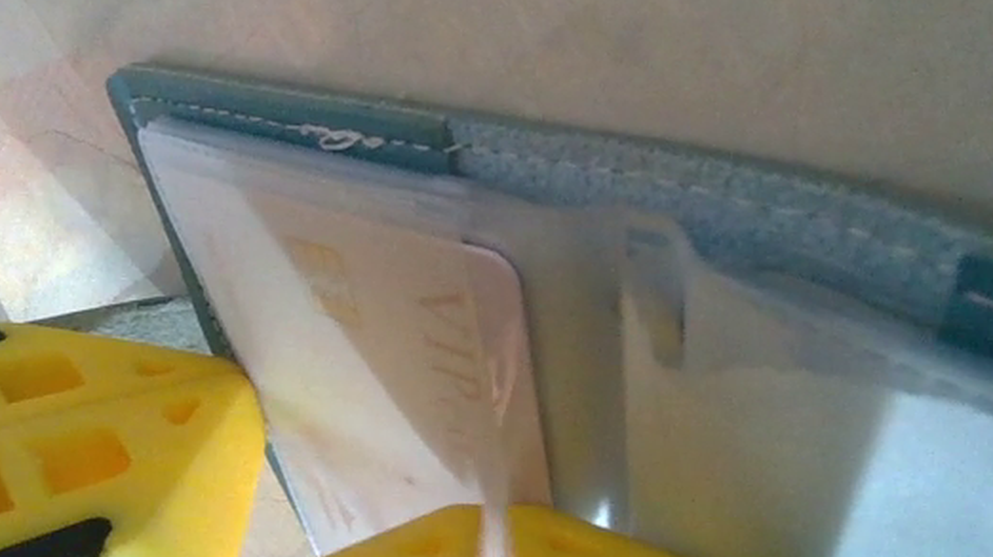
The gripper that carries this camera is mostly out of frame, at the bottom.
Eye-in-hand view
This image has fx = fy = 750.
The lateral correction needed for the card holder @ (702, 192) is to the right.
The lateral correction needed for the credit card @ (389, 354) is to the left.
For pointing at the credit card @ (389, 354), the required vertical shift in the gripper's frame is up.
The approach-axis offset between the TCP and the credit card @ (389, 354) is 0.6 cm.
